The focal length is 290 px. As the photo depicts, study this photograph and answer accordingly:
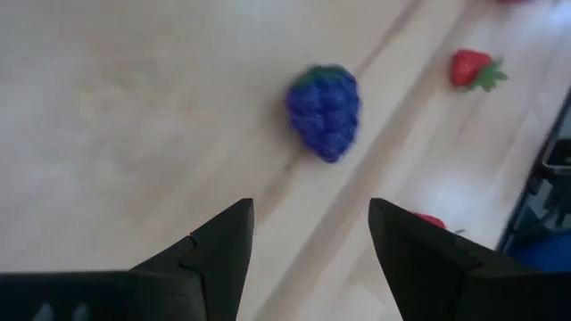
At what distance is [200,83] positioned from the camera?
0.180 meters

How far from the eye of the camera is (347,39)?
0.225 metres

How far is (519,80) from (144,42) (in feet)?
1.237

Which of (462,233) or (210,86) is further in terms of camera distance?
(462,233)

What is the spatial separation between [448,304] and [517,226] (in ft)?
1.058

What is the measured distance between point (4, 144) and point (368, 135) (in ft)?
0.735

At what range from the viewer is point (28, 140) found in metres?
0.144

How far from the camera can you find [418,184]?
254 millimetres

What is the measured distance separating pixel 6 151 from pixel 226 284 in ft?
0.475

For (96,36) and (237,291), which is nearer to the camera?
(237,291)

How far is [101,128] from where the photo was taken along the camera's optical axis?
15.7 cm

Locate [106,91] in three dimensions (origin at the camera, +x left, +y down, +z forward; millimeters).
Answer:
(100, -40, 159)

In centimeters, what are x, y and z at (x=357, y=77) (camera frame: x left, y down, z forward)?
(-5.5, -6.8, 22.9)

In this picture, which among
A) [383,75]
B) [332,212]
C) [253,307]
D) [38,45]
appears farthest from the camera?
[383,75]

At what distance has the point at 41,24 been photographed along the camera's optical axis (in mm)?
147

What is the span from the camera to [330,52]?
219 millimetres

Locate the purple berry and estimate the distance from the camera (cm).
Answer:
[323,111], 16.7 cm

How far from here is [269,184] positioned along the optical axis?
0.197 meters
